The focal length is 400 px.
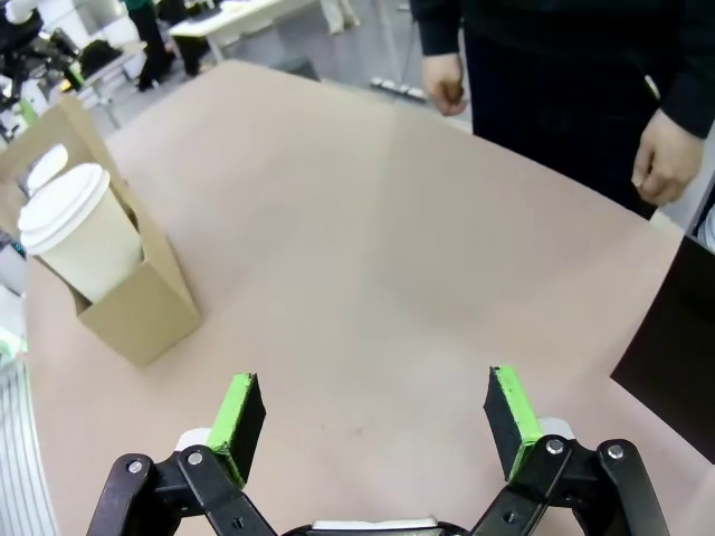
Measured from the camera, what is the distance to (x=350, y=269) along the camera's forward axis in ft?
1.179

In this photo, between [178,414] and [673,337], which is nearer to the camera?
[673,337]

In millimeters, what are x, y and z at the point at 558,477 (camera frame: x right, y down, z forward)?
(48, 47, 80)

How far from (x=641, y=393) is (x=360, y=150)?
39.0 cm

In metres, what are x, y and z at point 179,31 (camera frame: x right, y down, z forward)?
(-0.834, -1.151, 1.535)

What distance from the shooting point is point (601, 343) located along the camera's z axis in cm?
25.7

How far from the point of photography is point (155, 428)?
30.3 centimetres

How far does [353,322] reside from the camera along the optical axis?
0.325 metres

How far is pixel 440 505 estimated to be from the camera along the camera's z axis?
223 mm

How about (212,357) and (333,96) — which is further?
(333,96)

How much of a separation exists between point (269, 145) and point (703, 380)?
544 mm

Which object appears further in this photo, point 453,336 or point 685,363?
point 453,336

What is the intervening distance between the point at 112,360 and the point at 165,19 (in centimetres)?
452.4

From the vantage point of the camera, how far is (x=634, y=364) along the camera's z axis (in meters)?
0.210

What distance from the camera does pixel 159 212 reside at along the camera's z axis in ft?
1.668

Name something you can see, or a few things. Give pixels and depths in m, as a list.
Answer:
- cup (73, 229): 0.245 m

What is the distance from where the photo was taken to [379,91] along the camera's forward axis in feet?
8.225

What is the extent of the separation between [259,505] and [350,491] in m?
0.066
